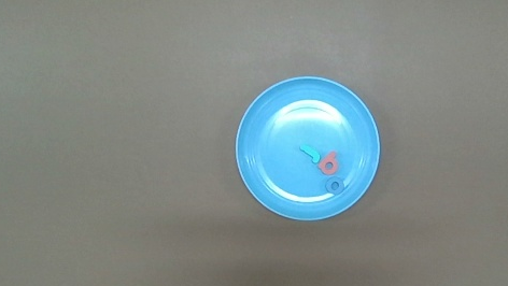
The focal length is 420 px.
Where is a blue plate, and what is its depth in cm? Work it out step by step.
Position in the image: (308, 137)
Edges: (236, 148), (379, 148)
Span in the image = 379 - 236 = 143 px
Physical span: about 19.8 cm
Distance = focal length * physical span / span in the image = 420 * 19.8 / 143 = 58.2 cm
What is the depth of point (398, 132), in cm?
59.4
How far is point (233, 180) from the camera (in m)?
0.598
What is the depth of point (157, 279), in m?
0.612
